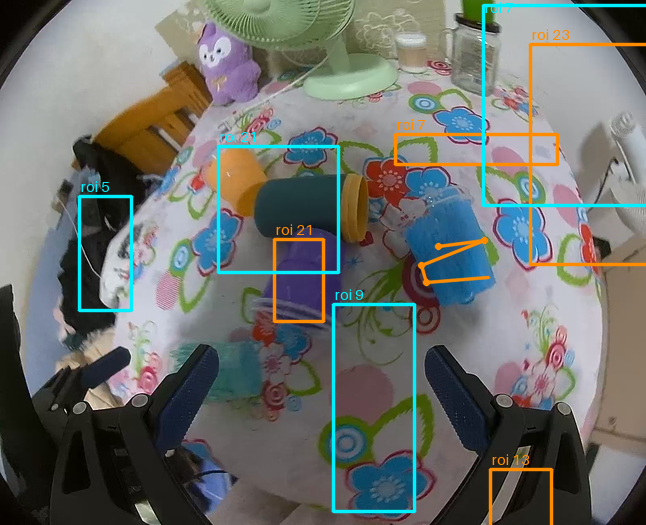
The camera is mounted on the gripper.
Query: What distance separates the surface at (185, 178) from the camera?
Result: 15.0 in.
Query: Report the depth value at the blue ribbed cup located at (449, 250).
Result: That's 6.5 in.
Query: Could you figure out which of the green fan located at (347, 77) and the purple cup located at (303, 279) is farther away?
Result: The green fan.
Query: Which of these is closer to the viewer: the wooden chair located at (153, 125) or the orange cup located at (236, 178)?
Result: The nearer one is the orange cup.
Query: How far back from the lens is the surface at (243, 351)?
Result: I'd estimate 8.2 in.
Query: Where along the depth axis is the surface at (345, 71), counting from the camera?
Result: Maybe 12.7 in.
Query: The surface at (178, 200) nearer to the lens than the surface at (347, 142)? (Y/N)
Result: N
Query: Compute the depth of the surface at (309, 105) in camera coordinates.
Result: Its depth is about 13.6 in.
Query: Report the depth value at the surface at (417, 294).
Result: I'd estimate 8.5 in.
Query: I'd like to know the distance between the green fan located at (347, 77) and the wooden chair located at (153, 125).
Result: I get 26.5 in.
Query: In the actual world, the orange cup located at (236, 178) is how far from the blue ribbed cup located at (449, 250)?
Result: roughly 9.0 in
